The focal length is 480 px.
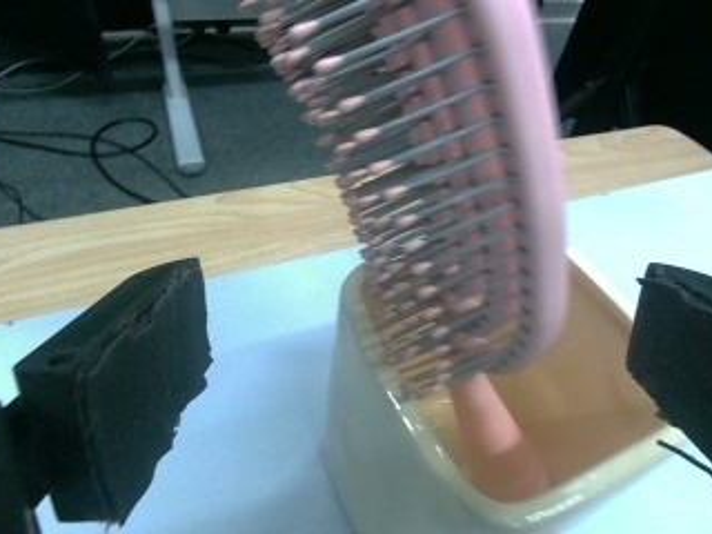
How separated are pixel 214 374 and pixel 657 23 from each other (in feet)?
3.91

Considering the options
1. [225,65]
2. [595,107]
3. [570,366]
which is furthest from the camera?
[225,65]

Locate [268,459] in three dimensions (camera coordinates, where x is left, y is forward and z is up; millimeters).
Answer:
(38, 211, -84)

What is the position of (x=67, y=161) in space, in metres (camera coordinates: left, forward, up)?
(0.764, 1.304, 0.281)

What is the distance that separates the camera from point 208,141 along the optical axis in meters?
1.41

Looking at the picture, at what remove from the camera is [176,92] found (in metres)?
1.47

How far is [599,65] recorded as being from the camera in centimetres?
118.0

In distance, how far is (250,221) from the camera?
338 millimetres

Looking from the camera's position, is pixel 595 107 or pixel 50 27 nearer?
pixel 595 107

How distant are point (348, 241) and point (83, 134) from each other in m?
1.35

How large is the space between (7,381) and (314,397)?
0.14 metres

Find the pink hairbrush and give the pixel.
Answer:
[459,190]

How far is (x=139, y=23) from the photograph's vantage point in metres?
1.46

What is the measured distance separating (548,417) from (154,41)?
6.200 feet

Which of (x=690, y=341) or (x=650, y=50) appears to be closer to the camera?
(x=690, y=341)

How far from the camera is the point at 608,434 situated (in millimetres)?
155

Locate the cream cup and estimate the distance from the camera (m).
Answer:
(403,490), 0.124 m

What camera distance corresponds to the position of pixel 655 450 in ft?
0.37

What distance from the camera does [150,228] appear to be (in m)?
0.33
